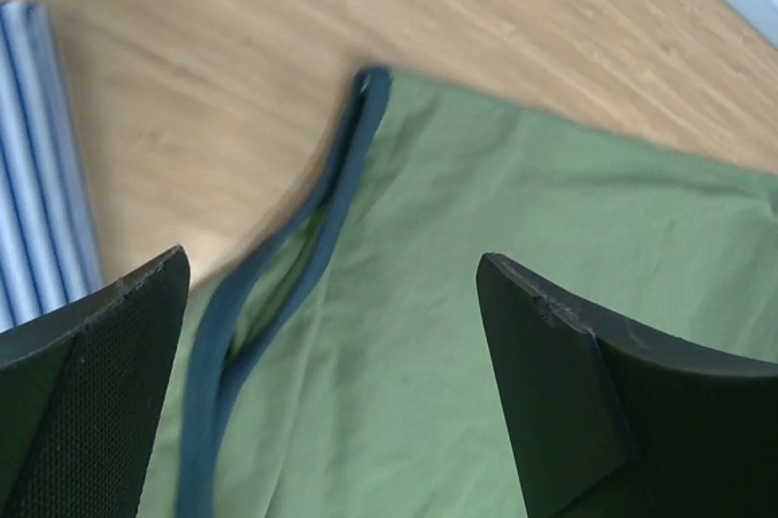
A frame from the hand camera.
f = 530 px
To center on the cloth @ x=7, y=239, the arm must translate left.
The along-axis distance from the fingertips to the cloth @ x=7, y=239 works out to 4.5 centimetres.
